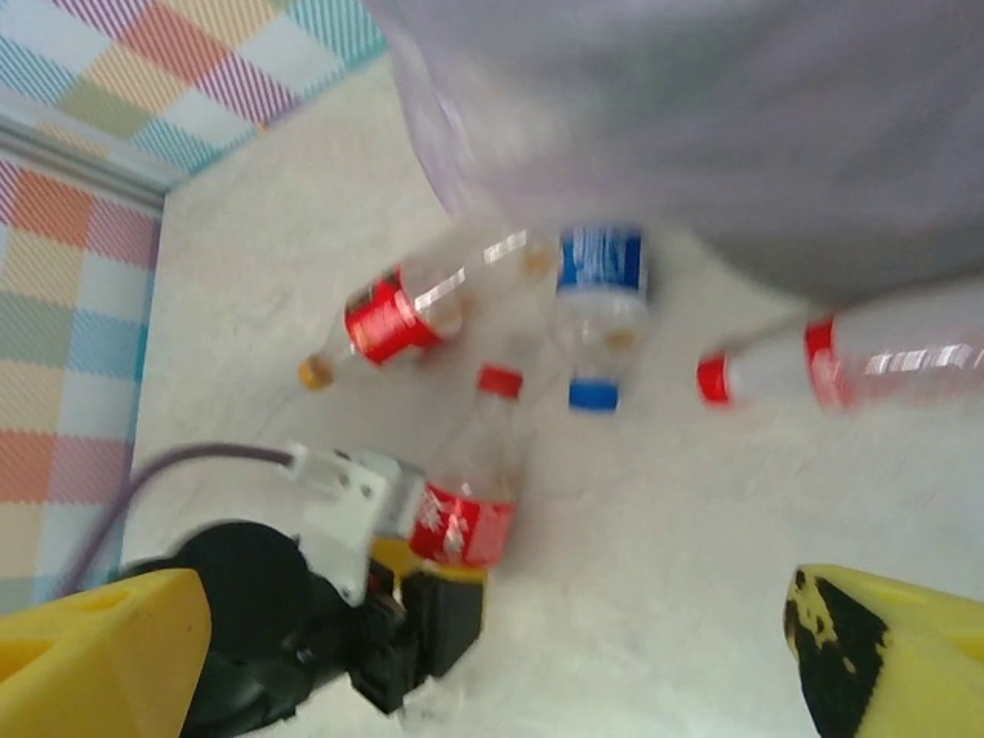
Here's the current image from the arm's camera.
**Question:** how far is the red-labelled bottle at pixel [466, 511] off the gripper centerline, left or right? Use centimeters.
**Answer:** About 1.3cm to the left.

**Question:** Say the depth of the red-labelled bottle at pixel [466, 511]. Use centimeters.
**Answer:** 36.1cm or so.

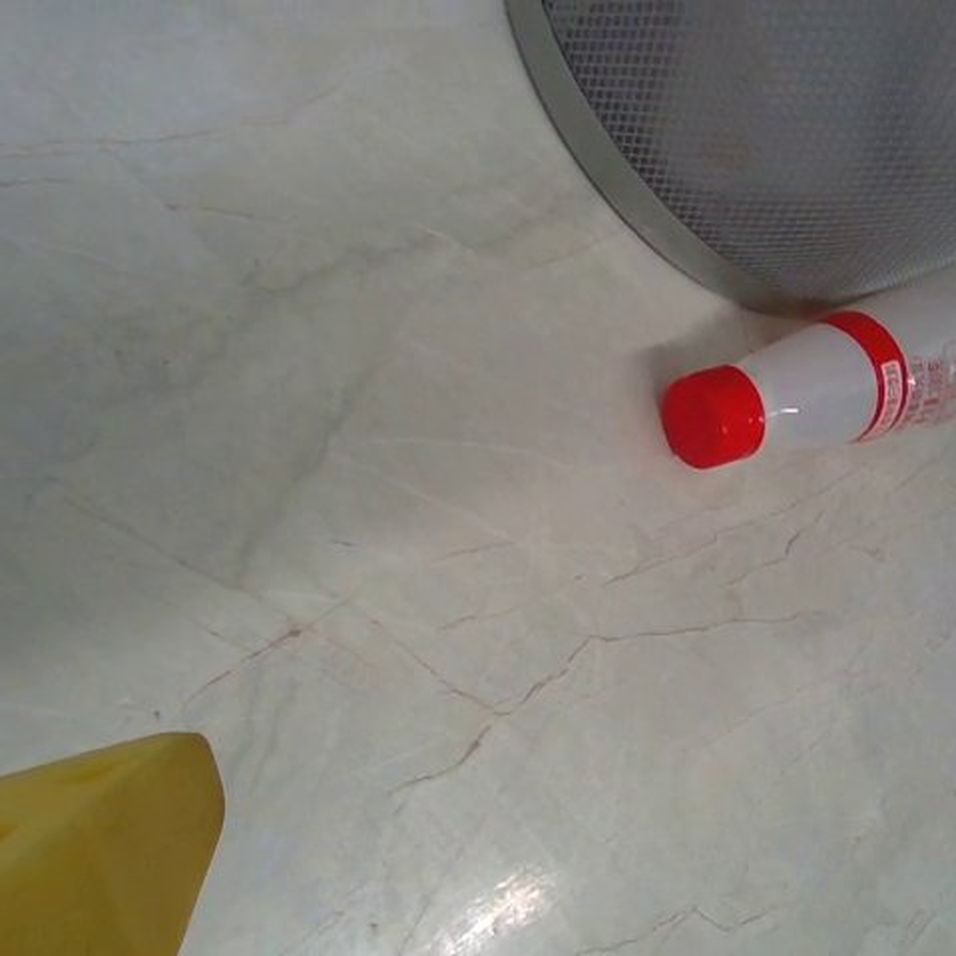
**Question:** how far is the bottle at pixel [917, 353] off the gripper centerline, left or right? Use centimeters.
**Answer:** About 10.8cm to the right.

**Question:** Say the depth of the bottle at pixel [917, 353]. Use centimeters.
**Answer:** 26.1cm or so.

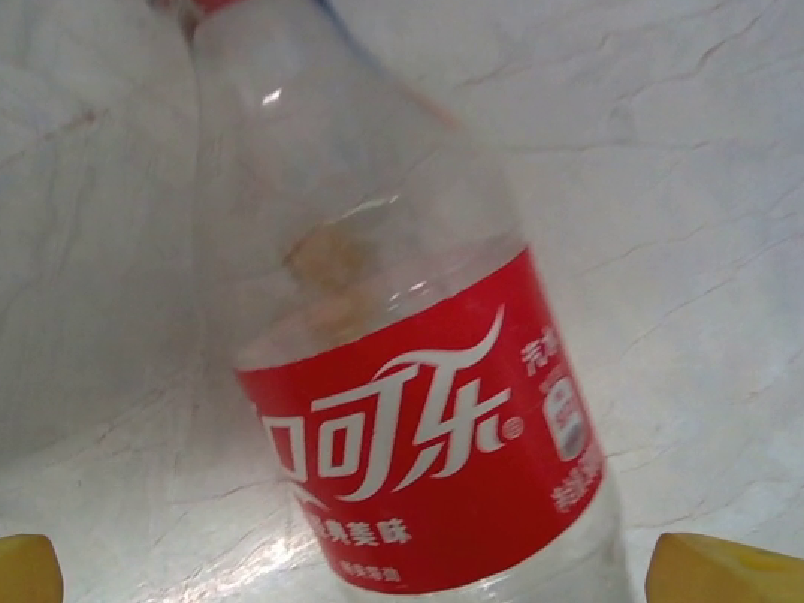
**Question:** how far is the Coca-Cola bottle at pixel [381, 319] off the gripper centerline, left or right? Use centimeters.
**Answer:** About 0.4cm to the right.

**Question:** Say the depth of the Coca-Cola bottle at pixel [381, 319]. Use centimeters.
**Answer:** 8.7cm or so.

